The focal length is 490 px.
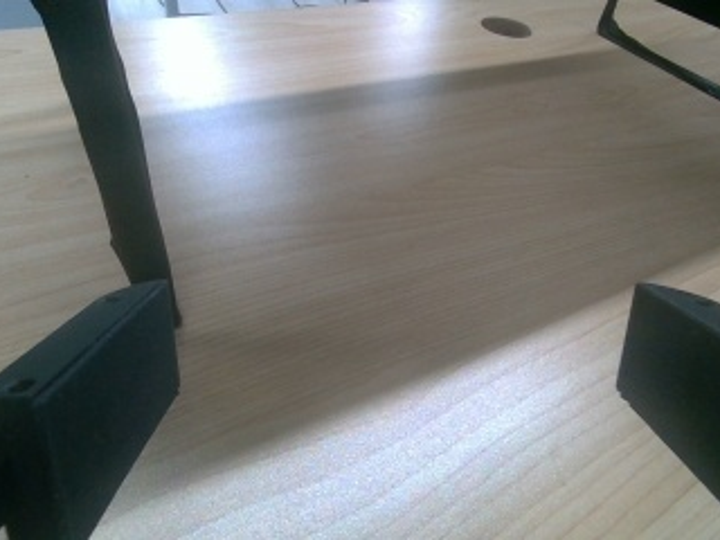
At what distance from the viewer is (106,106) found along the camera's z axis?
9.8 cm

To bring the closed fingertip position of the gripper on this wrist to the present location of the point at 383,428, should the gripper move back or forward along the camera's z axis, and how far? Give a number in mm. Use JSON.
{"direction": "forward", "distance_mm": 38}

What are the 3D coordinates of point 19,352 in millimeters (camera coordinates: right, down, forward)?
(-110, 26, 154)

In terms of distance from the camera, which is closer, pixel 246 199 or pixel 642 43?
pixel 246 199

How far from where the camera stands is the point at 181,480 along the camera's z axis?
13.4cm

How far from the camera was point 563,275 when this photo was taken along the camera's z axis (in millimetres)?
207

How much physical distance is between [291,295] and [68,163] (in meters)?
0.132

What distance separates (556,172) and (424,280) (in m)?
0.117

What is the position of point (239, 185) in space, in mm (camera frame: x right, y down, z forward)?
(-56, -39, 226)

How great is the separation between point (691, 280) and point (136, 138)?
0.225 metres

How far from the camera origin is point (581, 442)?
6.10 inches

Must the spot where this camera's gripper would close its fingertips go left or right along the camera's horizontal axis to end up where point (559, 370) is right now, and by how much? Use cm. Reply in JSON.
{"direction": "right", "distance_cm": 6.1}

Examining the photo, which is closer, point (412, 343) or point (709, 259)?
point (412, 343)

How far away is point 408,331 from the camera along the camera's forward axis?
0.178 metres

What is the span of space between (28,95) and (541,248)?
279 mm

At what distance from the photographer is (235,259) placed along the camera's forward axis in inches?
7.61

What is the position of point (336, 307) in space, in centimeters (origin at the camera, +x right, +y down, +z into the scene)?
(-0.9, 1.4, 18.2)

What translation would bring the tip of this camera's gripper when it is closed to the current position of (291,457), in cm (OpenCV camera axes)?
(-2.9, 4.8, 2.9)

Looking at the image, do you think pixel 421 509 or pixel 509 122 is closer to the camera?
pixel 421 509

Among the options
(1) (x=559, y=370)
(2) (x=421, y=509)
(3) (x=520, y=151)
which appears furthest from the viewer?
(3) (x=520, y=151)

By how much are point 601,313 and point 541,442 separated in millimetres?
68

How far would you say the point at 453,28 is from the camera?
0.394 metres

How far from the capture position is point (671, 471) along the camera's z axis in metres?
0.151

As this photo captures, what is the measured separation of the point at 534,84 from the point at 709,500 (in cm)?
27.4

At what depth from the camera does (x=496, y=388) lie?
16.6 cm

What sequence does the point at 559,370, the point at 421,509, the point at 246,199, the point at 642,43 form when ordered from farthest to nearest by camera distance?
the point at 642,43 → the point at 246,199 → the point at 559,370 → the point at 421,509

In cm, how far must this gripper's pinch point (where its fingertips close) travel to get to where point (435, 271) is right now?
9.1
